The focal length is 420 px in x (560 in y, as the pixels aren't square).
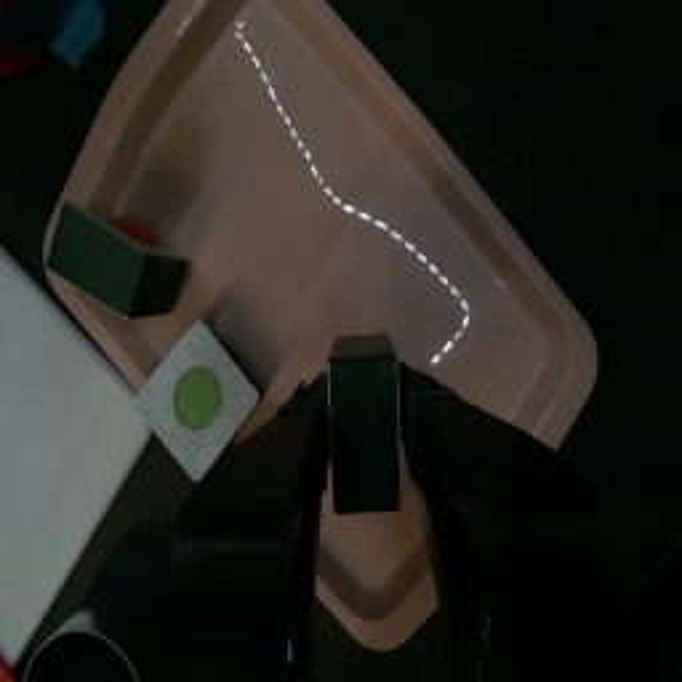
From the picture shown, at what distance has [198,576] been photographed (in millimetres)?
70

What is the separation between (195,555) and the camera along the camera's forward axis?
0.070 meters

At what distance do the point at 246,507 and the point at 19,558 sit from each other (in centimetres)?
24.7

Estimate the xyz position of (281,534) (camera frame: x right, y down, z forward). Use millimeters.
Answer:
(-11, 25, 71)

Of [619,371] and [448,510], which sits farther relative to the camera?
[619,371]

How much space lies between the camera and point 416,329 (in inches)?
8.97

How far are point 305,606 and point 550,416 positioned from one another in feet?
0.551

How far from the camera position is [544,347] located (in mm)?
227

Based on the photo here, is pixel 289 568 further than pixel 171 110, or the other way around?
pixel 171 110

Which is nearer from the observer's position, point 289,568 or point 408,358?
point 289,568

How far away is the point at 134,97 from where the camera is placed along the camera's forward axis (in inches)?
8.28

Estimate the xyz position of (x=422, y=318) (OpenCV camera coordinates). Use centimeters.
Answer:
(4.3, -1.0, 22.7)

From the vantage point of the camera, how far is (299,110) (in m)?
0.223

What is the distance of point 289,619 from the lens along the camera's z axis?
0.240 feet

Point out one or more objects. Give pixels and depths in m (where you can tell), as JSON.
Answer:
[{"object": "dark block", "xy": [113, 259]}, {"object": "pink tray", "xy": [294, 161], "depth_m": 0.224}]

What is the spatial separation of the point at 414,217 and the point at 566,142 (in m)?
0.088

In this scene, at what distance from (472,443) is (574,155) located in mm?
188

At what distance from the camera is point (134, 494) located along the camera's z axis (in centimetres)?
24.2
